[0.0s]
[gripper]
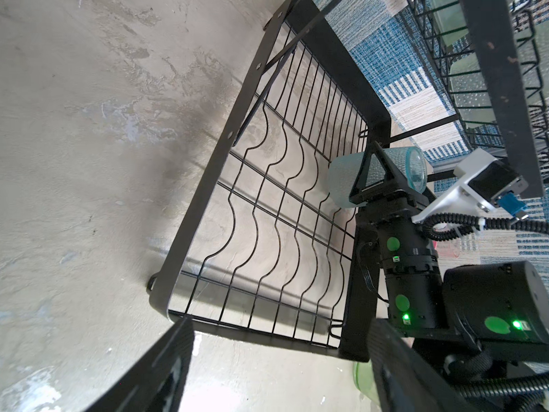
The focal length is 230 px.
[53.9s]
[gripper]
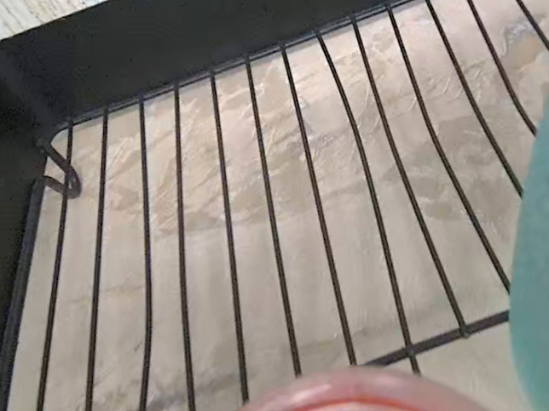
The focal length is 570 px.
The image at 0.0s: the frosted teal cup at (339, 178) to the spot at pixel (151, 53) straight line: 26.9 cm
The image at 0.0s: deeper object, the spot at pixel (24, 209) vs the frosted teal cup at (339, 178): the frosted teal cup at (339, 178)
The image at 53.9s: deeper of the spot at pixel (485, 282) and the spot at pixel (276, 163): the spot at pixel (276, 163)
